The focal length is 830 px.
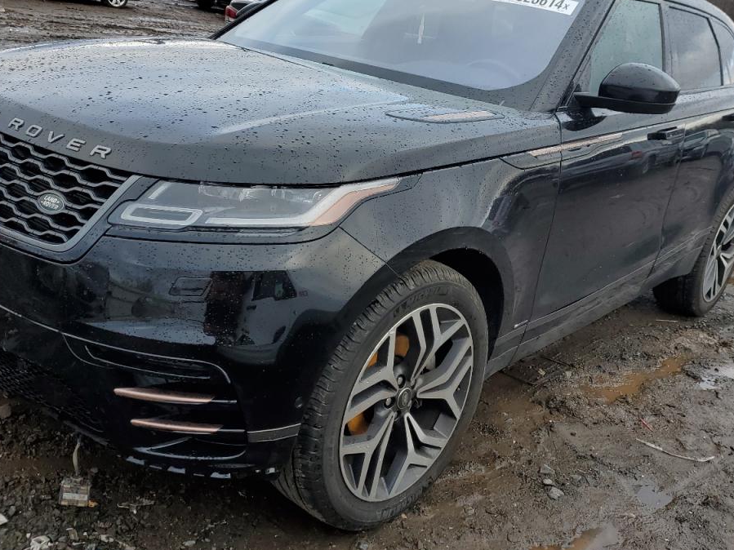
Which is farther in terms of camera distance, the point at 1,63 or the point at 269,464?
the point at 1,63

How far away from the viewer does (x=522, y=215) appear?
2.77 meters

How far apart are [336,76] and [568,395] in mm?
1864

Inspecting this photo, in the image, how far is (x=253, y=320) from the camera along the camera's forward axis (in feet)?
6.75

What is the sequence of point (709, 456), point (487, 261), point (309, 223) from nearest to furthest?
point (309, 223), point (487, 261), point (709, 456)

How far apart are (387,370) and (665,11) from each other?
2549 millimetres

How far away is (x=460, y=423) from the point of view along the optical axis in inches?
114

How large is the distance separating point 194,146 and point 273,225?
0.97ft

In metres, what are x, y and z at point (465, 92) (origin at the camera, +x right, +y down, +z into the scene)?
(0.37, -0.68, 3.07)

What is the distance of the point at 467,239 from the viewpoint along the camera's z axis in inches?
100

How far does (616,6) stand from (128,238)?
2384 millimetres

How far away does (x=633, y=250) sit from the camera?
3.71 meters

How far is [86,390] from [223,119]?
80cm

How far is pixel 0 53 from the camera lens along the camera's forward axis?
9.59ft

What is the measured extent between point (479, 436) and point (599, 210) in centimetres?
102

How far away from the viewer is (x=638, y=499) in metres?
3.13

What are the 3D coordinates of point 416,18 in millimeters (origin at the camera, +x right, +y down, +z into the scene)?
(213, -1096, 3523)

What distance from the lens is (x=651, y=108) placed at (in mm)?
3125

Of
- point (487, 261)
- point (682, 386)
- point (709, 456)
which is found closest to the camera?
point (487, 261)

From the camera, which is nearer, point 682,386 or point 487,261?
point 487,261

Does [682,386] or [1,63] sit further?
[682,386]

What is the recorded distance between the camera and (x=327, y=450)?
7.64 feet

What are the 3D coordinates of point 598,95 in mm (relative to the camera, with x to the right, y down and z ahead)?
(883, -686, 3151)
